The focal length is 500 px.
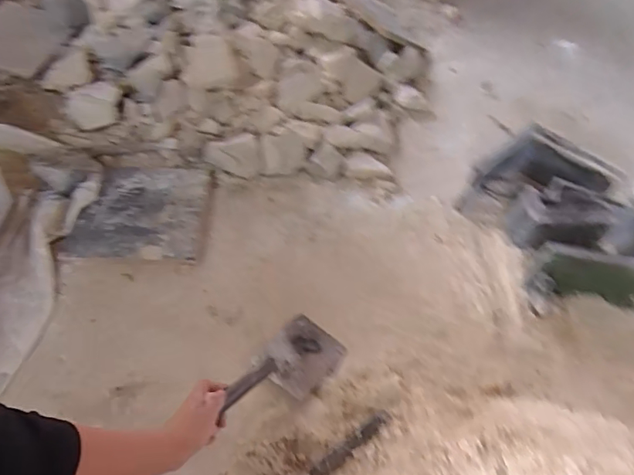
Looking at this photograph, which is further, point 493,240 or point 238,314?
point 493,240

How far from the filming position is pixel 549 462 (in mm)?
601

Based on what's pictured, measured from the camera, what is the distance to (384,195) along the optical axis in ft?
3.560

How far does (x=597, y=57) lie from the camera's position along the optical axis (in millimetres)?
1333

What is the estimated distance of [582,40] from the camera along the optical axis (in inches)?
63.51

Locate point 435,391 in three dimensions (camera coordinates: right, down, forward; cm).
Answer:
(18.4, 24.2, 78.8)

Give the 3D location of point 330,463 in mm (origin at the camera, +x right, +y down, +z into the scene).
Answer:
(18, 320, 697)

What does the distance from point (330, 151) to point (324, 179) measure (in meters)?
0.064

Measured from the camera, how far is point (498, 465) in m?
0.636

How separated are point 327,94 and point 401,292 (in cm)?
52.7

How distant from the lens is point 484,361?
85.2cm

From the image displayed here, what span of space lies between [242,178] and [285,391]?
46.8 cm

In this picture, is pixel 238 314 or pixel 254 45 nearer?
pixel 238 314

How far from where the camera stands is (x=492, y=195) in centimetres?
107.0

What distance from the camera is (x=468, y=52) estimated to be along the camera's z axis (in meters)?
1.564

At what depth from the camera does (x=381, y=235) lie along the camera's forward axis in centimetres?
100.1

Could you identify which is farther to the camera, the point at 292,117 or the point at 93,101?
the point at 292,117

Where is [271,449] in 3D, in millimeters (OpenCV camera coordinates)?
(-66, 306, 706)

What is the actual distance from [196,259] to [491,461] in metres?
0.567

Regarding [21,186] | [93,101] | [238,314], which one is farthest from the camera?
[93,101]

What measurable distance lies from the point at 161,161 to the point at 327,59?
1.544 ft

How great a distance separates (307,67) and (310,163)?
261 millimetres

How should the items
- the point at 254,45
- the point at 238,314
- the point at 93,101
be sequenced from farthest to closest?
the point at 254,45, the point at 93,101, the point at 238,314
